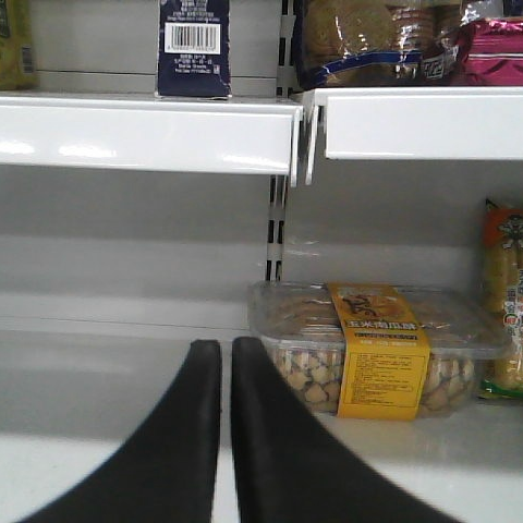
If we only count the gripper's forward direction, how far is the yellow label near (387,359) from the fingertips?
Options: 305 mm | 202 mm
305 mm
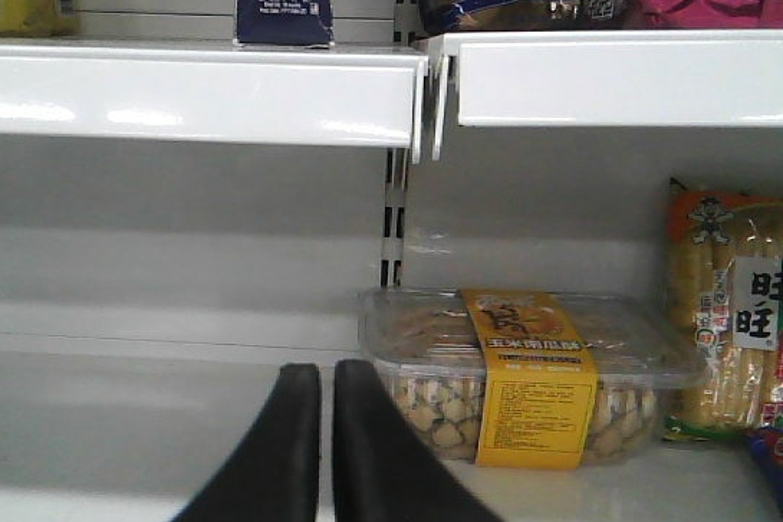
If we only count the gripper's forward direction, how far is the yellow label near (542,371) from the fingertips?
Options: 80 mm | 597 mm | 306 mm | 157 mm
306 mm
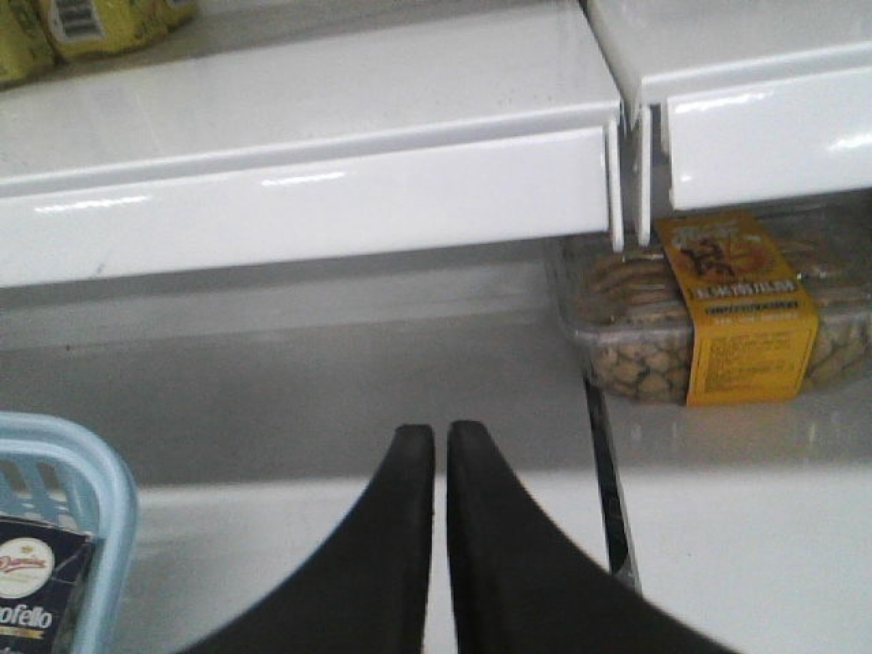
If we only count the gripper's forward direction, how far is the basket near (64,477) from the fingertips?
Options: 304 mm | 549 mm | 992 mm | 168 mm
168 mm
